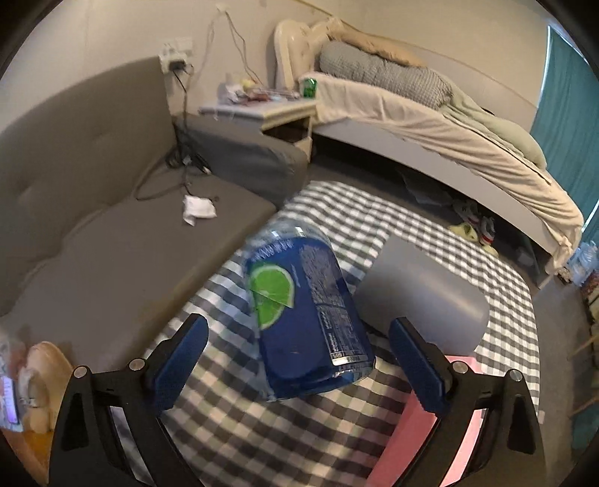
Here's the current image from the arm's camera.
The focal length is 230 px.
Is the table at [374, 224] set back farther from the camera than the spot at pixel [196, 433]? Yes.
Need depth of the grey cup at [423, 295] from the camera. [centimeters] Close to 13.1 cm.
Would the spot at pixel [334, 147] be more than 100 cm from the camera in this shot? Yes.
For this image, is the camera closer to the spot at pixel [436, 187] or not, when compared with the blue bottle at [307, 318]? No.
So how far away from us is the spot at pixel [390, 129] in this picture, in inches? Depth: 40.1 in.
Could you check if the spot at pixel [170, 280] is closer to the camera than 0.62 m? Yes.
